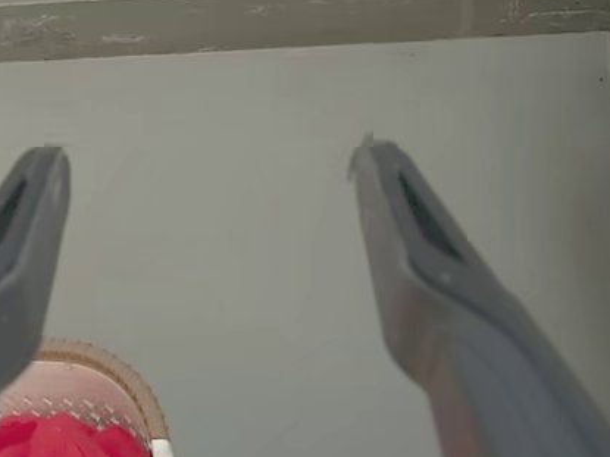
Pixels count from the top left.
What's the camera's distance to the surface at <83, 132>? In meters, please. Answer: 0.650 m
How far from the camera would you say the surface at <322, 363> is? In meters, please. Answer: 0.517 m
Find out if the surface at <363, 348> is farther than 0.41 m from the camera
Yes or no? Answer: yes
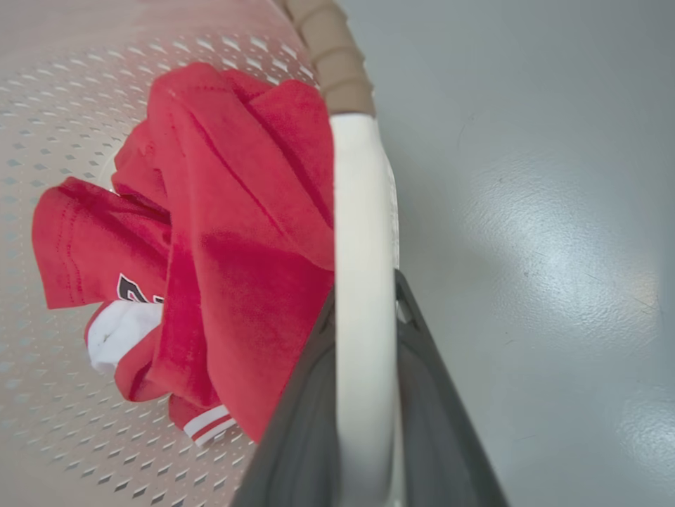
What's the camera's distance to the surface at <61, 382>? In meters, please. Answer: 0.227 m
How far from the camera would you say the surface at <654, 132> is? In meters, please. Answer: 0.159 m
Find out if the surface at <634, 367> is farther than 0.08 m from the camera
Yes or no? Answer: yes
